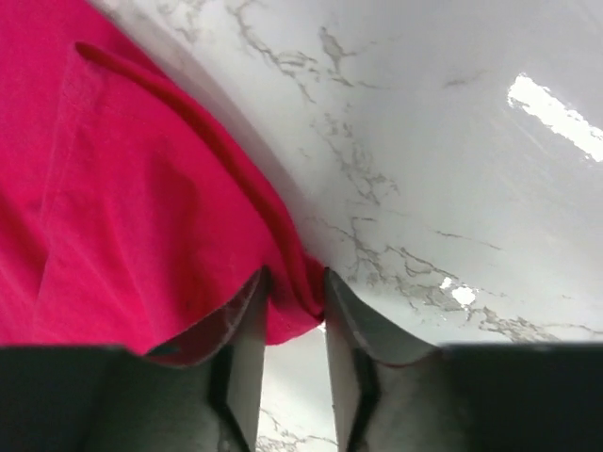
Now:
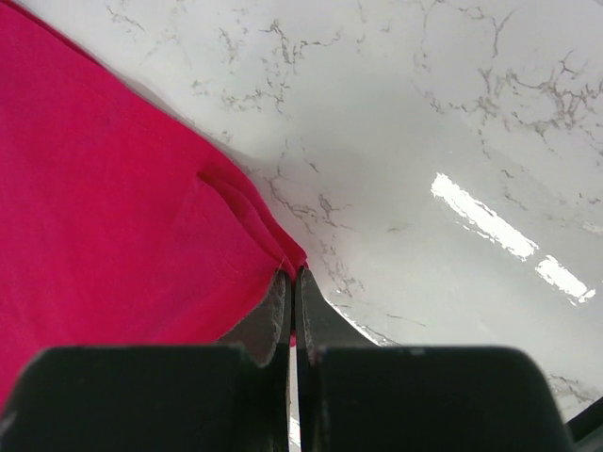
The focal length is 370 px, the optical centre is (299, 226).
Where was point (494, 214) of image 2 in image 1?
out of view
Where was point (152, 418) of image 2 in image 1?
on the gripper
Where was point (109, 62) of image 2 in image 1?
out of view
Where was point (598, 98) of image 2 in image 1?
out of view
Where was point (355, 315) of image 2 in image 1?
[384, 233]
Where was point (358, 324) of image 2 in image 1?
[390, 246]
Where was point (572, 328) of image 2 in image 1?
out of view
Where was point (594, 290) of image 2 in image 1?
out of view
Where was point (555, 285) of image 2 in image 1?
out of view
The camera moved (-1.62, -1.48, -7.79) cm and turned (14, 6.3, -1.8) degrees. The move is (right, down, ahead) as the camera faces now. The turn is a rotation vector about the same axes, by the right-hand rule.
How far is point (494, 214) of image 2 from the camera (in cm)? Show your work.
Match in image 1: out of view, so can't triangulate
Estimated depth ≈ 18.3 cm
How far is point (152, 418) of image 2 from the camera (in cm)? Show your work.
Match in image 1: it moves with the camera, so can't triangulate
Estimated depth ≈ 3.0 cm
